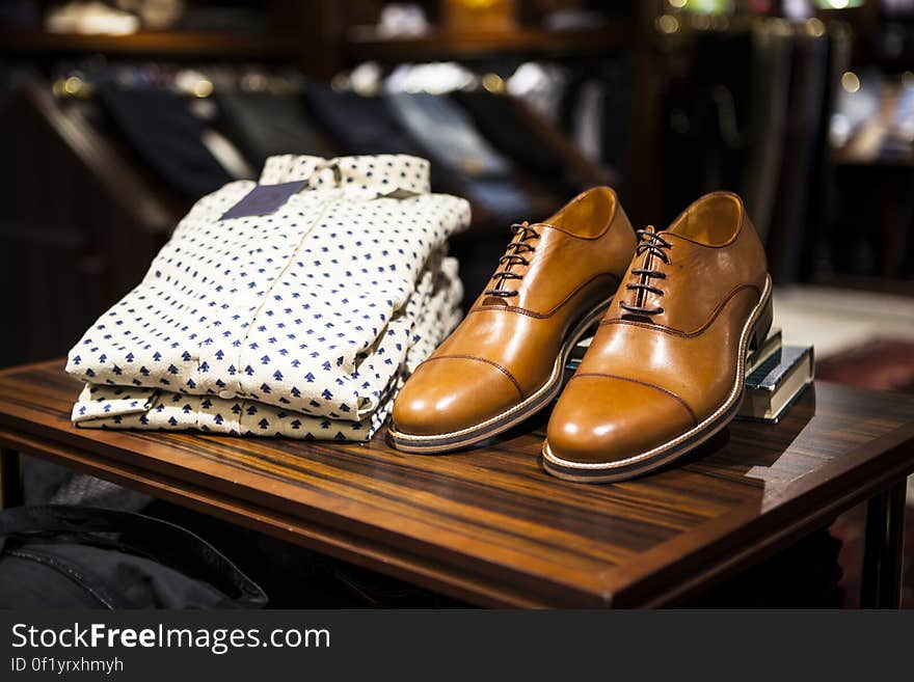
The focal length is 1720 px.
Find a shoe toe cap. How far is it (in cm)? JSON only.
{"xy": [613, 420], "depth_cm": 119.1}
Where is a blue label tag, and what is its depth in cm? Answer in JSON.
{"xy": [264, 199], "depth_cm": 148.3}
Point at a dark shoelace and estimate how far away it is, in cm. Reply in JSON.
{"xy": [647, 271], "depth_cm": 126.4}
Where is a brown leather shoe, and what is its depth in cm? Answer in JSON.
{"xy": [666, 348], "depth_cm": 123.8}
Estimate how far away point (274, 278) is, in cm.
135.8
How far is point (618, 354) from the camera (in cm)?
124.0
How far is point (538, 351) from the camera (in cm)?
129.0
